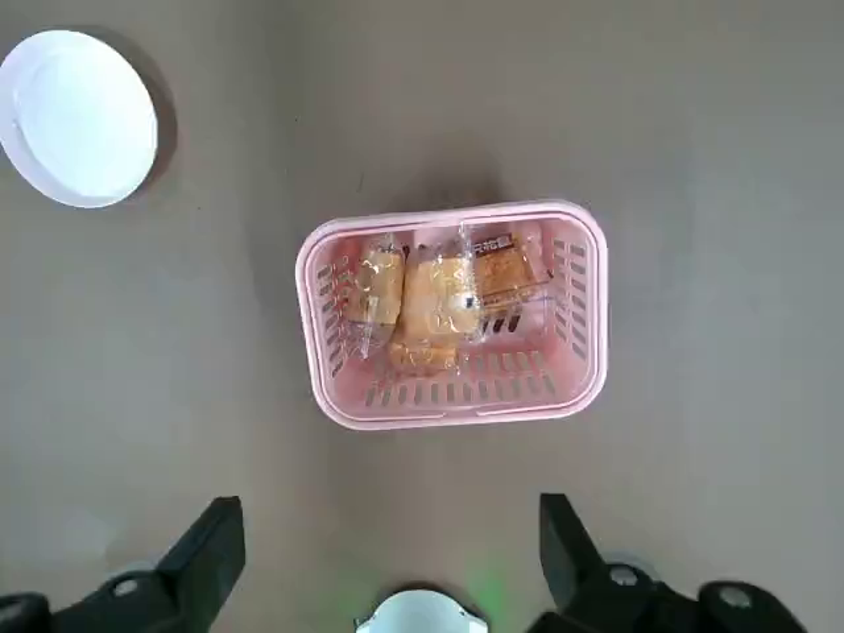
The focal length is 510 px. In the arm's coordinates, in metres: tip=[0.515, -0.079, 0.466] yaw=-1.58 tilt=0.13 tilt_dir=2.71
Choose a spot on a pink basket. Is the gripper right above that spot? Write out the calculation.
Pink basket: pixel (537, 368)
Where the gripper would land: (435, 289)
Offset right in the picture ≈ 0.107 m
Offset up in the picture ≈ -0.090 m
Picture right, in the arm's axes = (cos(yaw), sin(yaw)) = (cos(-1.58), sin(-1.58)) = (-0.009, -1.000)
Picture up, in the arm's axes = (-sin(yaw), cos(yaw)) = (1.000, -0.009)
Move = offset right · picture right + offset up · picture up = 0.107 · (-0.009, -1.000) + (-0.090) · (1.000, -0.009) = (-0.091, -0.106) m
Target = tip + move = (0.515, -0.079) + (-0.091, -0.106) = (0.424, -0.185) m
Distance to move = √((-0.091)² + (-0.106)²) = 0.140 m
Lined up (within 0.02 m)? 0.140 ≥ 0.02, so no
